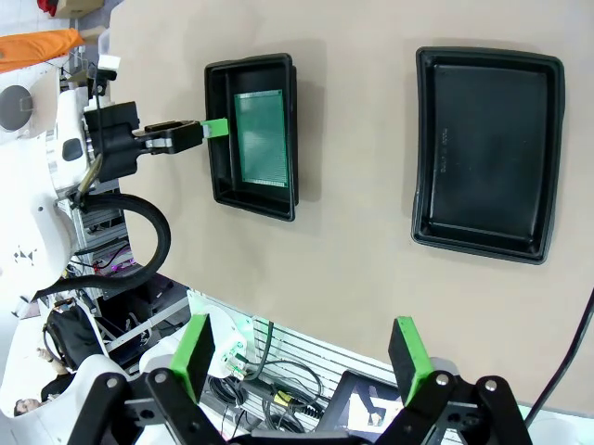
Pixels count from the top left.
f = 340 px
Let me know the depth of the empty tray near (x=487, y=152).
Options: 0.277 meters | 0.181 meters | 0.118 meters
0.277 meters
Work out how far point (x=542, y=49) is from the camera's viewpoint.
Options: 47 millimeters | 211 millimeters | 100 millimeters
211 millimeters
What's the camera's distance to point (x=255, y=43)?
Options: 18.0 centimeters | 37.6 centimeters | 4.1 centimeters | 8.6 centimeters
37.6 centimeters
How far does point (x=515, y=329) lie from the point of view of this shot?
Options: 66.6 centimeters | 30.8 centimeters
30.8 centimeters
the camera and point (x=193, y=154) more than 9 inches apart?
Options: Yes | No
Yes
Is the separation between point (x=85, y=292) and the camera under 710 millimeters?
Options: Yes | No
No
